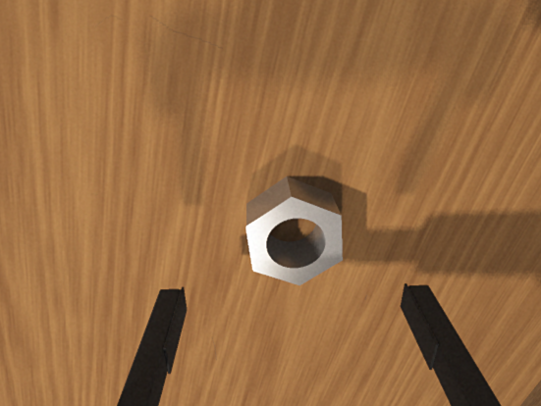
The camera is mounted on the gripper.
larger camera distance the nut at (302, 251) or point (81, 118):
The nut at (302, 251).
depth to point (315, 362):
0.217 m.
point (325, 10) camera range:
0.132 m.
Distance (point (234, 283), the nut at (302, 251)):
0.043 m.
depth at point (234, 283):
0.188 m.
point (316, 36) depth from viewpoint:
0.136 m.
